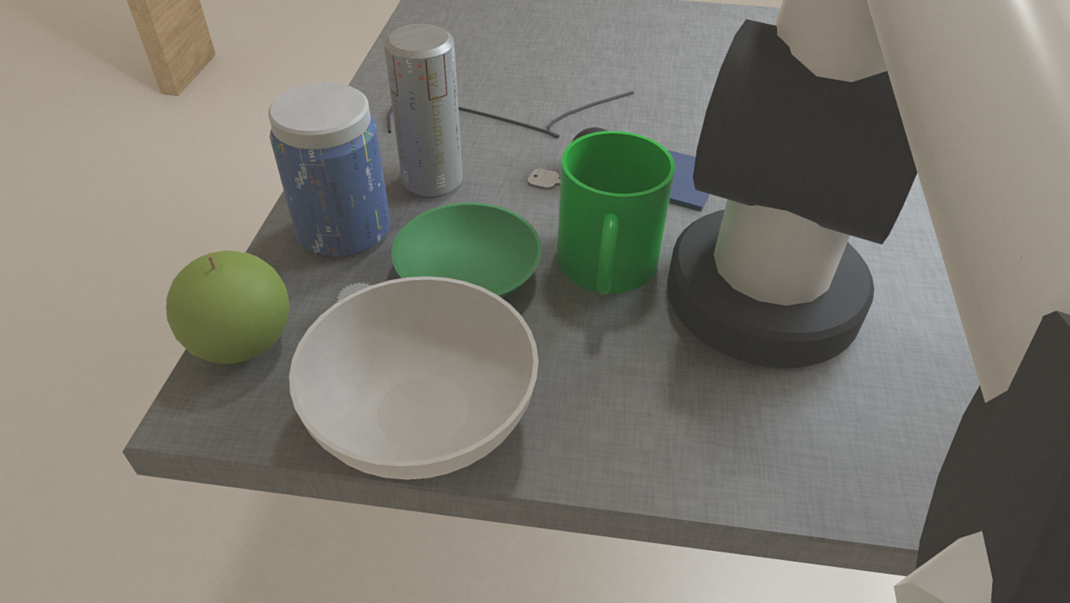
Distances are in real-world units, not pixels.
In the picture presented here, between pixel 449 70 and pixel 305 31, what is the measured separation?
1838mm

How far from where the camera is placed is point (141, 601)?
1015mm

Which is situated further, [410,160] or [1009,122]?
[410,160]

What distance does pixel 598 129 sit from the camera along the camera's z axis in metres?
0.650

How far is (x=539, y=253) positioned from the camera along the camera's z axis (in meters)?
0.564

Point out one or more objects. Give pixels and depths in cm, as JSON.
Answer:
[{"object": "can", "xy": [425, 108], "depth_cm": 58.6}]

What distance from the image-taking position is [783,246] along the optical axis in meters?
0.482

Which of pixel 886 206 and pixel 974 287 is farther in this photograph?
pixel 886 206

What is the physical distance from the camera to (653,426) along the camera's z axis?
1.593ft

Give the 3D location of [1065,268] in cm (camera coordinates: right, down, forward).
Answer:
(15.9, -1.0, 22.6)

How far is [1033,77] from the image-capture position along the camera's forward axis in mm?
259

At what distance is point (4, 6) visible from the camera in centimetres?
228.6

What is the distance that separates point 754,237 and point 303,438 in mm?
316

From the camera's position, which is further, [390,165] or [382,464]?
[390,165]

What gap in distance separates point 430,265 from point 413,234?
2.8cm

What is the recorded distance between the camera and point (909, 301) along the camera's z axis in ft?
1.875

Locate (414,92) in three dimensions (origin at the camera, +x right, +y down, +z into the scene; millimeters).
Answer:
(-92, -159, 577)

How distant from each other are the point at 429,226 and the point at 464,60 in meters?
0.306
